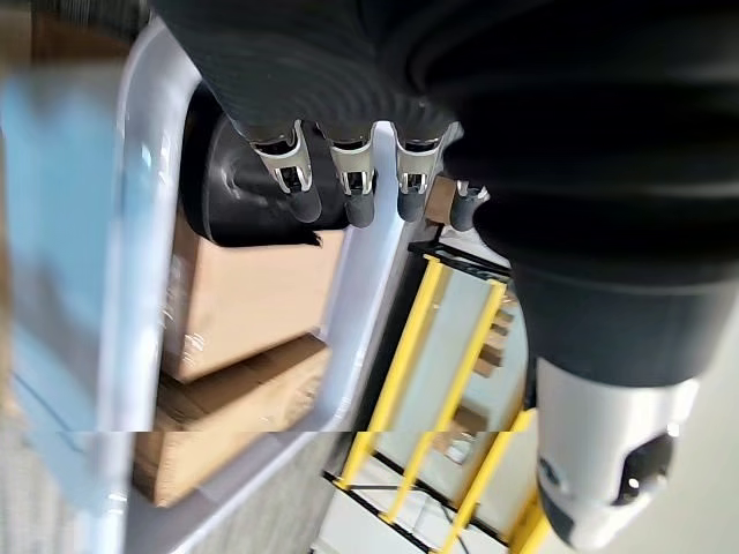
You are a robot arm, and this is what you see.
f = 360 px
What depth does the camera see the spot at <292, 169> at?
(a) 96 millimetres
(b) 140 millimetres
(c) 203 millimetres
(b) 140 millimetres
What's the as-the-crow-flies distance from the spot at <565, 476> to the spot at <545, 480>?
6 millimetres
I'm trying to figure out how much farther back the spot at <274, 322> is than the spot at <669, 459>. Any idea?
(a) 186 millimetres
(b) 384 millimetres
(b) 384 millimetres
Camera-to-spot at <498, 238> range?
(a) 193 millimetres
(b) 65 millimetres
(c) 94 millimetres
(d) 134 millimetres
(b) 65 millimetres
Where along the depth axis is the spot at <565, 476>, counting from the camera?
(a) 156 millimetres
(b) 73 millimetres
(b) 73 millimetres
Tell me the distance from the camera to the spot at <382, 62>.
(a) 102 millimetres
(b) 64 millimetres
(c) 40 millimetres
(b) 64 millimetres
